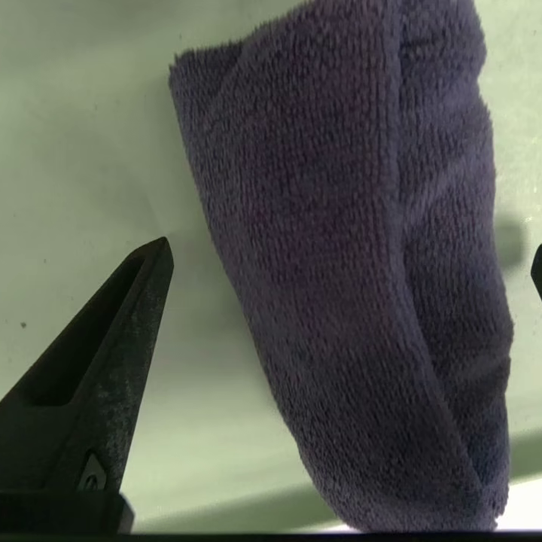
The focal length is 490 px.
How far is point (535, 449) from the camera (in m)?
0.155
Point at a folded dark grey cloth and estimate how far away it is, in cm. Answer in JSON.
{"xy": [360, 300], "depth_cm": 8.5}
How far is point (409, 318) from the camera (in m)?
0.087
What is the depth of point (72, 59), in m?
0.114
